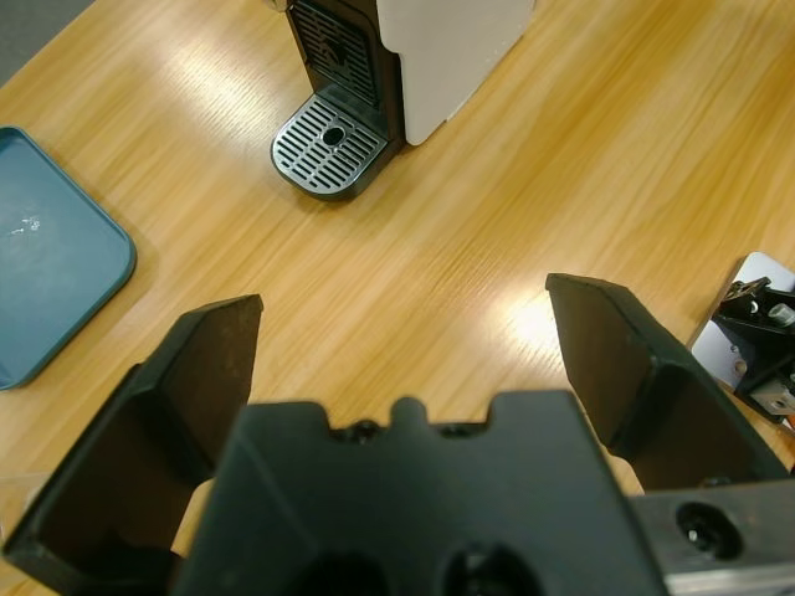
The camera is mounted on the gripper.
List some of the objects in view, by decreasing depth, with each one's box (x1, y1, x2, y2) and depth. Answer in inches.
1. blue plastic tray: [0, 127, 135, 390]; 12.5 in
2. black metal bracket device: [712, 277, 795, 423]; 10.3 in
3. white black coffee machine: [266, 0, 534, 201]; 9.6 in
4. black metal bracket device: [4, 276, 795, 596]; 3.3 in

